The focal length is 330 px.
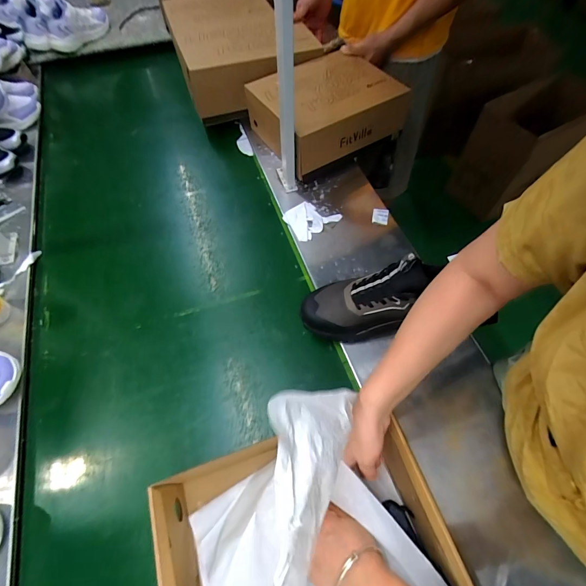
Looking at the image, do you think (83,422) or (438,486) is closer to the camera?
(438,486)

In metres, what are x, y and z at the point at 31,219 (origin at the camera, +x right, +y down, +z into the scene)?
(-0.607, -0.172, 0.769)

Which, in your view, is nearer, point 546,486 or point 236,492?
point 546,486

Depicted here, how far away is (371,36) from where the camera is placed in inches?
31.93

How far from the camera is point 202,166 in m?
0.87

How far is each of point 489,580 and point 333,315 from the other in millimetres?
417

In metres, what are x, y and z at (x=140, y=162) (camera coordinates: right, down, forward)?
(-0.401, -0.342, 0.869)

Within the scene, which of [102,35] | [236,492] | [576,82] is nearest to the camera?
[236,492]

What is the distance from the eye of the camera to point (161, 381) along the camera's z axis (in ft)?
1.96

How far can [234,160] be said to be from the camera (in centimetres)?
89.4

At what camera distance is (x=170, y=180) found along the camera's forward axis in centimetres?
85.0

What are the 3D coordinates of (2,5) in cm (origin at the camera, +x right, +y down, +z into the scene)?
(-89.0, -88.0, 101.9)

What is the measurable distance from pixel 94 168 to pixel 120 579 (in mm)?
883

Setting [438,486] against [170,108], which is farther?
[170,108]

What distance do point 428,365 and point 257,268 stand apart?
428 millimetres

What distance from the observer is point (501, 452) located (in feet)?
1.70

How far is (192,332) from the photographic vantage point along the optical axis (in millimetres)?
653

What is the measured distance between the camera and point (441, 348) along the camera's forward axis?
39.2cm

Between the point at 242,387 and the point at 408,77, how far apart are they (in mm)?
884

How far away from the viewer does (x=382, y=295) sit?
531 mm

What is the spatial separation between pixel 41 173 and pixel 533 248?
1.06m

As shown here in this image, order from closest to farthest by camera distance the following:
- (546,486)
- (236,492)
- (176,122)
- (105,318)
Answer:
(546,486)
(236,492)
(105,318)
(176,122)

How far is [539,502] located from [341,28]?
109.1 centimetres
